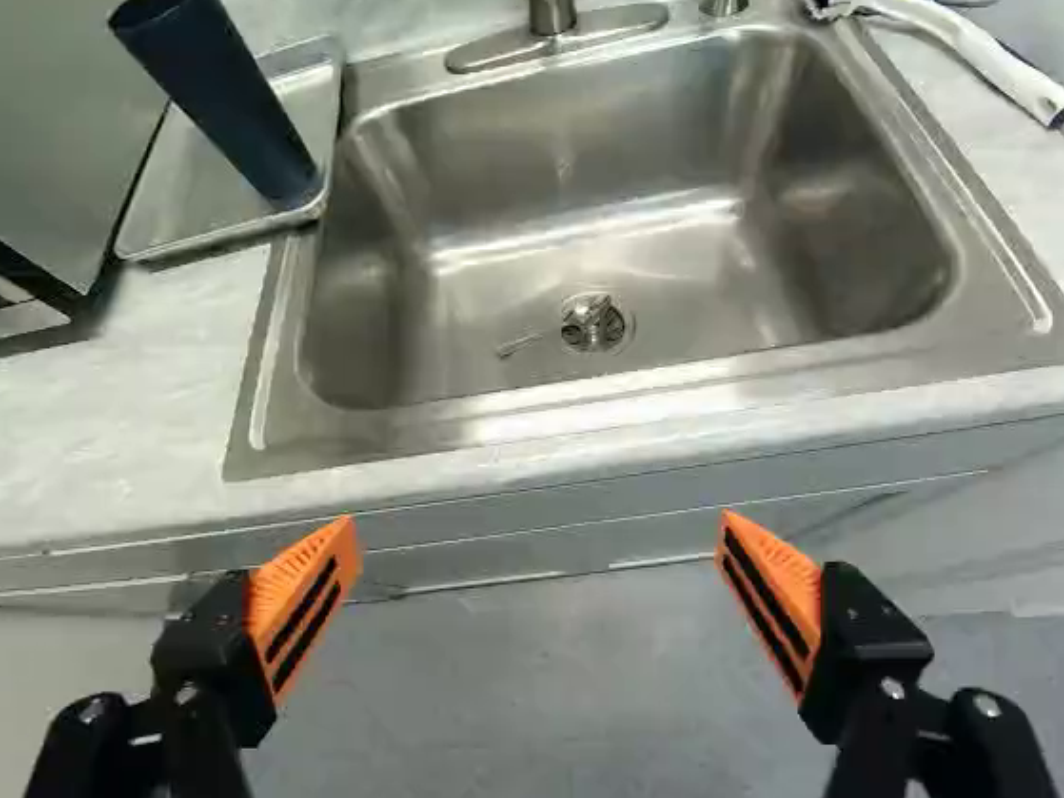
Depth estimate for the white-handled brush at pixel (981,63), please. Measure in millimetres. The white-handled brush at pixel (981,63) sits about 394 mm away.
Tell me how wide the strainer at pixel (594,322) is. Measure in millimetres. Roughly 85 mm.
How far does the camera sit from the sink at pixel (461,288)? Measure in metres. 0.663 m.
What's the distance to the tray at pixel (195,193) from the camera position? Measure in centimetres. I'd estimate 51.5 cm.
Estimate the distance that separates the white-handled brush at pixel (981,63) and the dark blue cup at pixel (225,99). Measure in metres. About 0.677 m apart.
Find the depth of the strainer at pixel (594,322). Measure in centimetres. Around 61.9 cm.
